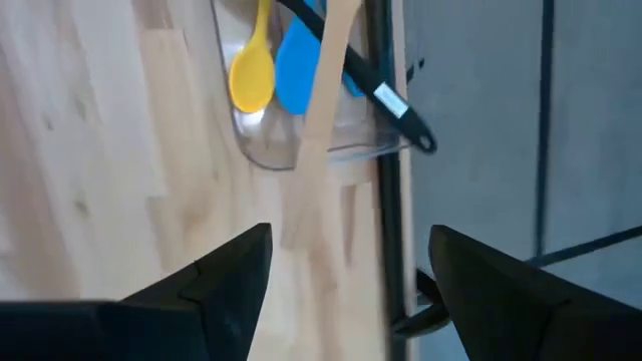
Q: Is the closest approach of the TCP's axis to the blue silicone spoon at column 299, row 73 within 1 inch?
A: no
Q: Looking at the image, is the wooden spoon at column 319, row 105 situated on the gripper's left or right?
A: left
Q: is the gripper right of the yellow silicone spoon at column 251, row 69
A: yes
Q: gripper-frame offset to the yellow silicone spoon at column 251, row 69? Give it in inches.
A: 3.0 inches left; 1.8 inches up; 8.9 inches forward
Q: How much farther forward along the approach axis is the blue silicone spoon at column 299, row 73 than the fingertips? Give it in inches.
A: approx. 9.0 inches
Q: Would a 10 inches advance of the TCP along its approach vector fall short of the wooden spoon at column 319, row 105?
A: no
